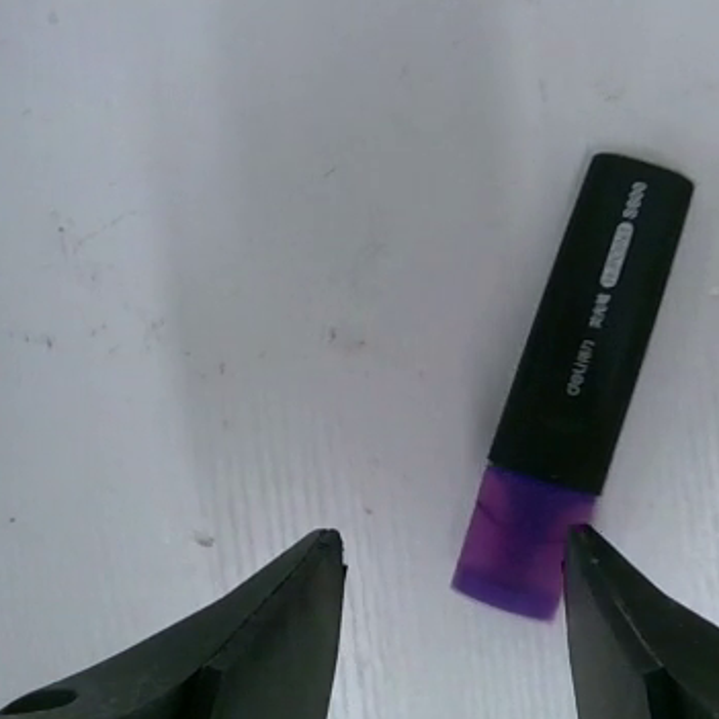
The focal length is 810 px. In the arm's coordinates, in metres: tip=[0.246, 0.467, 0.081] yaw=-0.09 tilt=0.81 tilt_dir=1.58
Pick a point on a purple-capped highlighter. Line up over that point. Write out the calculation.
Purple-capped highlighter: pixel (574, 382)
Where the gripper would land: (475, 513)
Offset right in the picture: about 0.022 m
Offset up in the picture: about 0.029 m
Picture right, in the arm's axes = (cos(yaw), sin(yaw)) = (cos(-0.09), sin(-0.09)) = (0.996, -0.090)
Picture up, in the arm's axes = (-sin(yaw), cos(yaw)) = (0.090, 0.996)
Move = offset right * picture right + offset up * picture up = 0.022 * (0.996, -0.090) + 0.029 * (0.090, 0.996) = (0.025, 0.027) m
Target = tip + move = (0.246, 0.467) + (0.025, 0.027) = (0.271, 0.494) m
Distance to move = sqrt(0.025^2 + 0.027^2) = 0.037 m
Lined up before moving (within 0.02 m)? 0.037 >= 0.02, so no
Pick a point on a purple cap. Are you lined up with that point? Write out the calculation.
Purple cap: pixel (511, 558)
Where the gripper would land: (475, 513)
Offset right in the picture: about 0.008 m
Offset up in the picture: about -0.010 m
Picture right, in the arm's axes = (cos(yaw), sin(yaw)) = (cos(-0.09), sin(-0.09)) = (0.996, -0.090)
Picture up, in the arm's axes = (-sin(yaw), cos(yaw)) = (0.090, 0.996)
Move = offset right * picture right + offset up * picture up = 0.008 * (0.996, -0.090) + (-0.010) * (0.090, 0.996) = (0.007, -0.011) m
Target = tip + move = (0.246, 0.467) + (0.007, -0.011) = (0.253, 0.456) m
Distance to move = sqrt(0.007^2 + (-0.011)^2) = 0.013 m
Lined up (within 0.02 m)? 0.013 < 0.02, so yes
